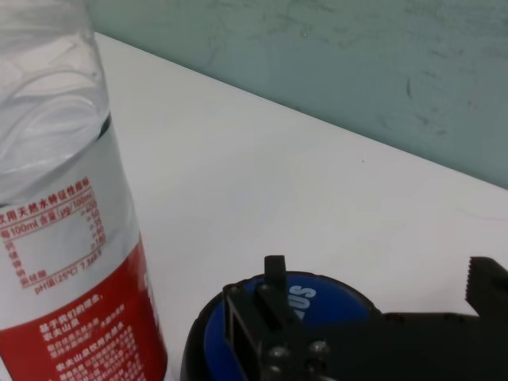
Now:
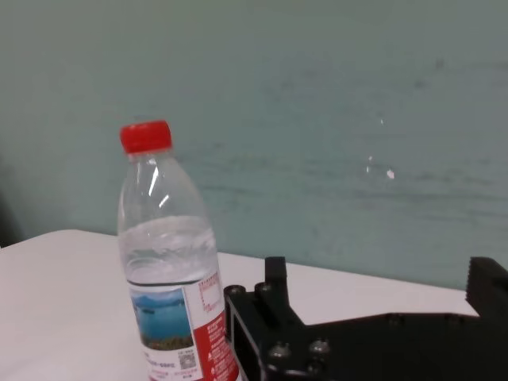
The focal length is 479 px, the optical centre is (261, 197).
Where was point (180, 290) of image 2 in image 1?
out of view
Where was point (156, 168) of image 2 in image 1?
out of view
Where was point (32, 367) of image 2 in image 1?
out of view
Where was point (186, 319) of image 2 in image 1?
out of view
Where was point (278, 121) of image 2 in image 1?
out of view
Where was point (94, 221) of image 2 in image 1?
[117, 20]
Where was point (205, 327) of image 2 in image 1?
[36, 327]
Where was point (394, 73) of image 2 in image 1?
out of view
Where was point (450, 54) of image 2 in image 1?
out of view
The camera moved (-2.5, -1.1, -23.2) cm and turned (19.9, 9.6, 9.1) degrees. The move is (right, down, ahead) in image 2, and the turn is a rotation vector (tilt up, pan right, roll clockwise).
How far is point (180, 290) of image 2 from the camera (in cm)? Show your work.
Match in image 1: out of view, so can't triangulate
Depth by eye ≈ 30.6 cm
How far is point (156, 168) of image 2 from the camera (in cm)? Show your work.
Match in image 1: out of view, so can't triangulate
Depth by eye ≈ 30.9 cm
